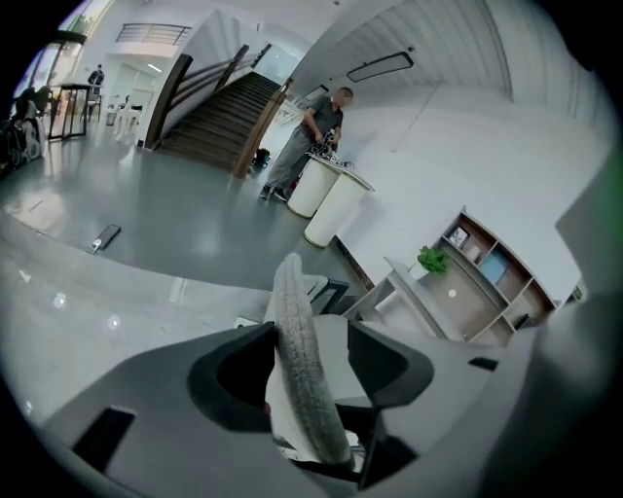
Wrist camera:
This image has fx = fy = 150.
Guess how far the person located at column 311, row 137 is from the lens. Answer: Roughly 5.1ft
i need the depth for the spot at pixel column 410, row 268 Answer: Roughly 2.8ft
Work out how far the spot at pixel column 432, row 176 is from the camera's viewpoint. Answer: Roughly 3.2ft
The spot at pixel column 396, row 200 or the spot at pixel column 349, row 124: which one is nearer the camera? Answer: The spot at pixel column 396, row 200
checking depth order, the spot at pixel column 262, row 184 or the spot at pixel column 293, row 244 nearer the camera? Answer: The spot at pixel column 293, row 244
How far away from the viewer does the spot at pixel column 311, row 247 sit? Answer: Roughly 4.5ft
